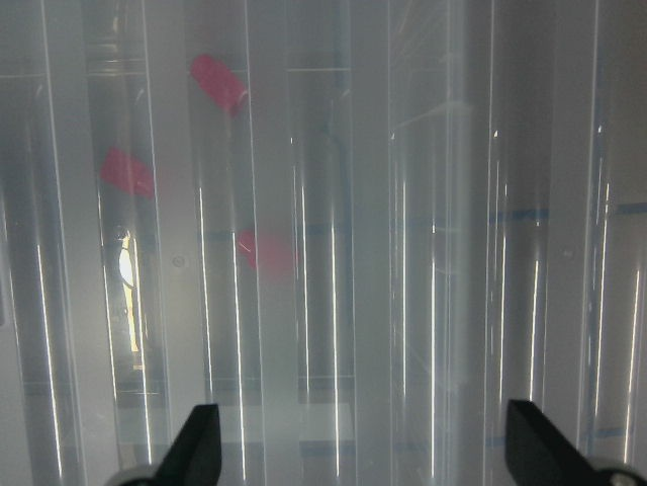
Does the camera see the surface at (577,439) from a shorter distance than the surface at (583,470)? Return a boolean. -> false
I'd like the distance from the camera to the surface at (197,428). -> about 13.0 cm
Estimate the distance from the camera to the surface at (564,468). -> about 11.1 cm
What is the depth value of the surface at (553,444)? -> about 12.1 cm
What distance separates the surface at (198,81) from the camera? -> about 33.6 cm
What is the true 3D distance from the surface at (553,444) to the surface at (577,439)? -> about 44.7 cm
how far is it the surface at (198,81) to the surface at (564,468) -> about 31.8 cm
